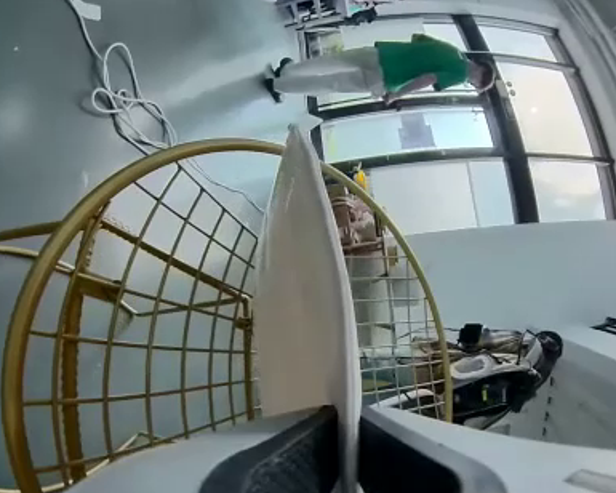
### Looking at this photo, what's the depth of the spot at (178, 188)?
0.79 m.

### How far away from the viewer does the spot at (551, 255) sit?
1.85 m.

### So how far is the spot at (418, 215) from the spot at (551, 255)?
1.55 m.

### distance from camera to the spot at (367, 160)?
2.69 m.

### Now find how far the spot at (509, 300) is from the spot at (367, 160).
2.16 m.

### I want to know how far the spot at (509, 300) is from the camera.
1.93 m.

### Based on this photo, what's the distance between the spot at (178, 188) and the spot at (516, 170)?
3.29 m.

